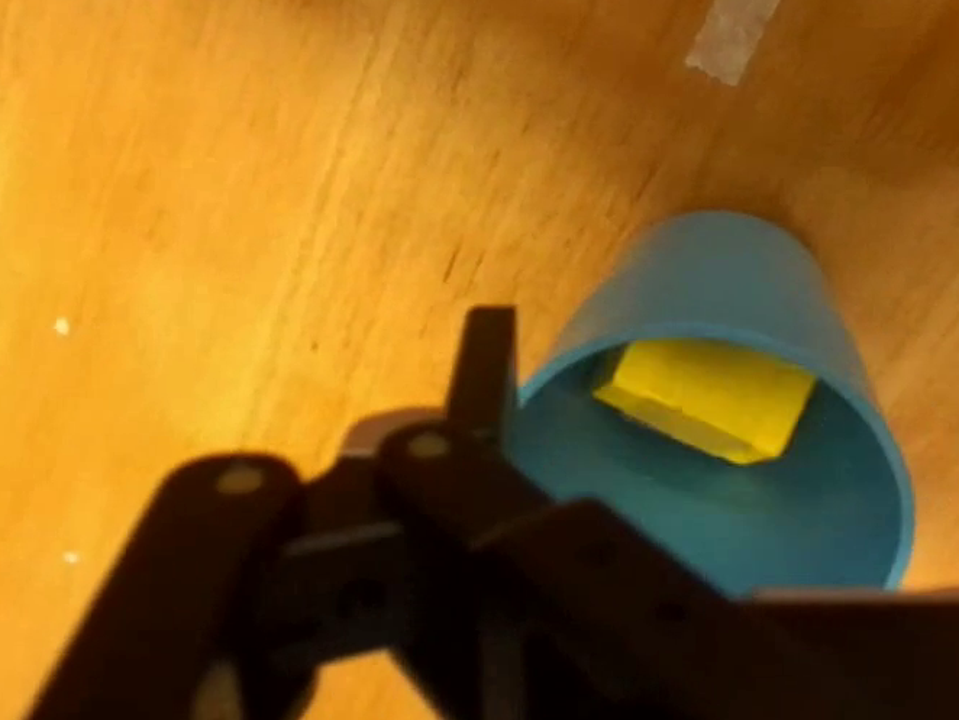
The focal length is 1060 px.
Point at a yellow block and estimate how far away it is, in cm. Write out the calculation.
Position in the image: (696, 388)
Opposite edges: (619, 356), (795, 427)
Size in the image = √((795 - 619)² + (427 - 356)²) = 190 px
Real size ≈ 4.0 cm
Distance from the camera = focal length · real size / size in the image = 1060 · 4.0 / 190 = 22.3 cm
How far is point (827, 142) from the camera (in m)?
0.245
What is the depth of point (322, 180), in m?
0.269
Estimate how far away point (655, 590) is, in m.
0.087
